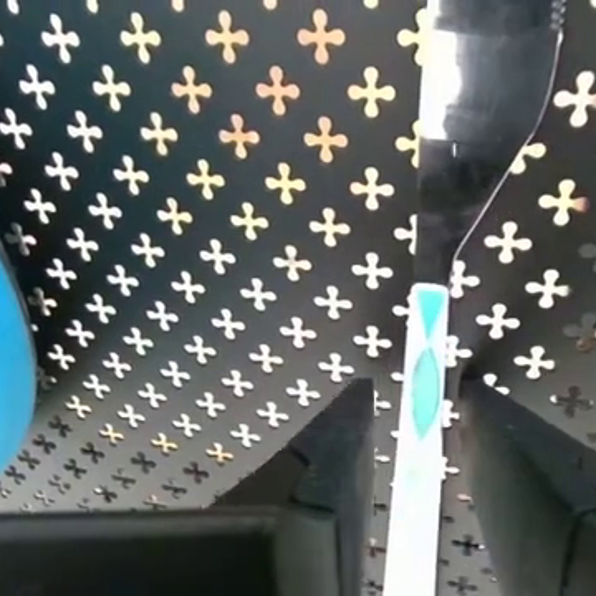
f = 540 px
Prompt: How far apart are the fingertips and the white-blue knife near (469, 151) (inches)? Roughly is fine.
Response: about 2 inches

